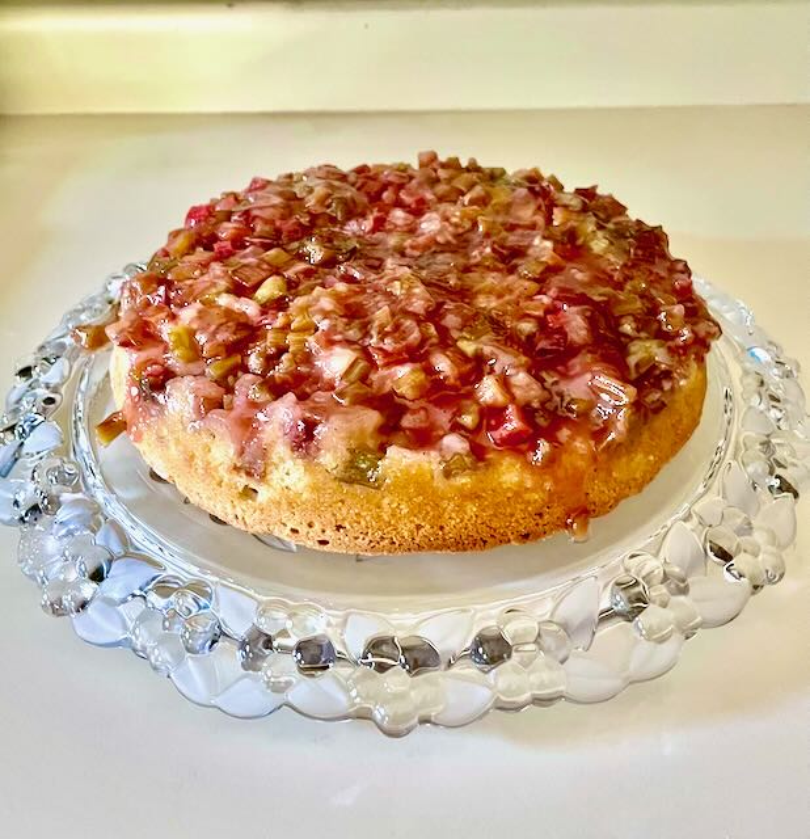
In real life, the rhubarb upside down cake at pixel (410,357) is about 0.225 meters long.
The depth of the rhubarb upside down cake at pixel (410,357) is 0.564 meters.
